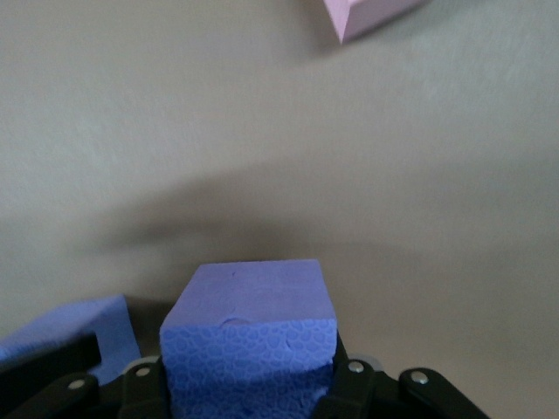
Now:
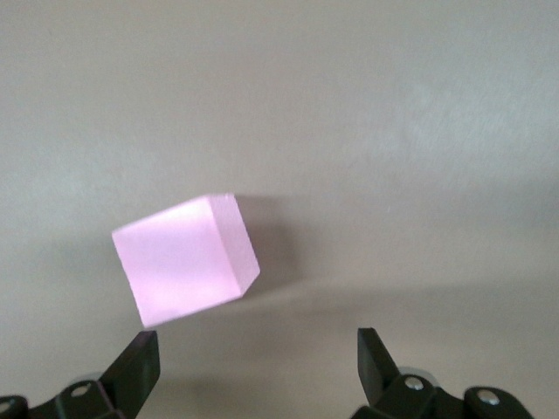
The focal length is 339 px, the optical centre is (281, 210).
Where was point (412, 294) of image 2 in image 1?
out of view
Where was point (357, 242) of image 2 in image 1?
out of view
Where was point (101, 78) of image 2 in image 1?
out of view
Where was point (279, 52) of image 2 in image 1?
out of view
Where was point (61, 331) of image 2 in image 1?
[184, 109]
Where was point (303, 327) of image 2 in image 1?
[484, 56]
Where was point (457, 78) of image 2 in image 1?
out of view
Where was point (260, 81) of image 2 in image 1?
out of view
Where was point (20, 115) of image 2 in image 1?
out of view
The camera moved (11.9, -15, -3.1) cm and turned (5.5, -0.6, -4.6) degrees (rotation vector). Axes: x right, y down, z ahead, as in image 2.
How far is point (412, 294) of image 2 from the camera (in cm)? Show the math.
In image 1: out of view, so can't triangulate
Estimated depth ~ 23.2 cm
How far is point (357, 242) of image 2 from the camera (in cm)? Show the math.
In image 1: out of view, so can't triangulate
Estimated depth ~ 23.4 cm
